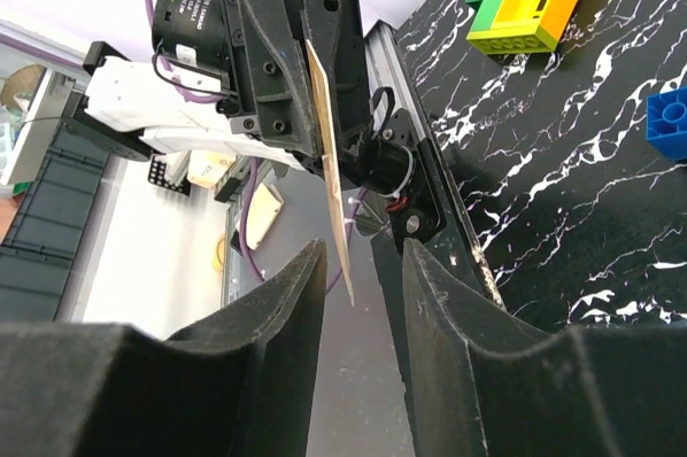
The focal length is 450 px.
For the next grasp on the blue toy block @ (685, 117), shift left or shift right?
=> Right
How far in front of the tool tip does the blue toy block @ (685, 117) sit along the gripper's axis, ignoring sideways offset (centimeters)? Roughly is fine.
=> 13 cm
